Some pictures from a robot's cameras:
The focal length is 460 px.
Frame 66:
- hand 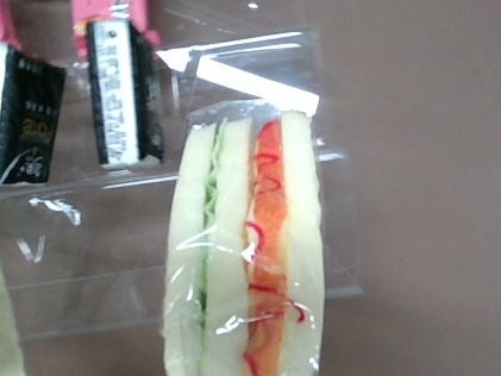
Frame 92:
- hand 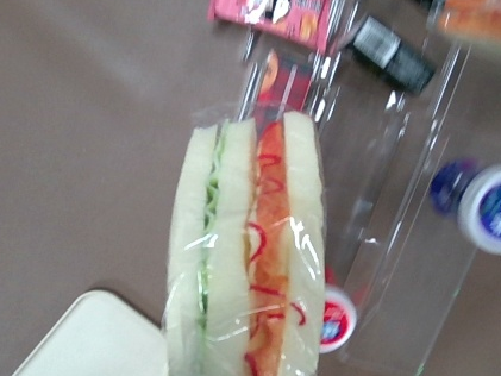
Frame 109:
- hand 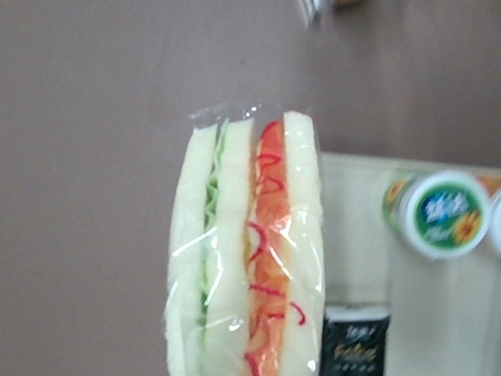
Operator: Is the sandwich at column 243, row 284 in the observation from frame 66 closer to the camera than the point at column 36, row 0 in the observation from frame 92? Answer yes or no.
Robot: yes
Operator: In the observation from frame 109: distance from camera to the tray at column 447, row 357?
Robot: 0.371 metres
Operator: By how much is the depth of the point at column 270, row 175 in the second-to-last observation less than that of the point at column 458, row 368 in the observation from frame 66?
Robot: 0.224 metres
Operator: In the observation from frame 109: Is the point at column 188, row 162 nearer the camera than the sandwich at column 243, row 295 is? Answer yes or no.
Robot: no
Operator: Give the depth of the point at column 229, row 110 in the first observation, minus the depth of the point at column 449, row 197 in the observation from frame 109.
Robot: 0.101 metres
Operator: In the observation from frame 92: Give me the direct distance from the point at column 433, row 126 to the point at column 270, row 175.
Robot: 0.412 metres
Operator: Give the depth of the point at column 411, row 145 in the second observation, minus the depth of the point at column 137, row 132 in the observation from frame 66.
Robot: 0.273 metres
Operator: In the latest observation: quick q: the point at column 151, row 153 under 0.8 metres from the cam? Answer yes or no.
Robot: yes
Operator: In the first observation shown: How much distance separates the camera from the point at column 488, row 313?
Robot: 0.380 metres
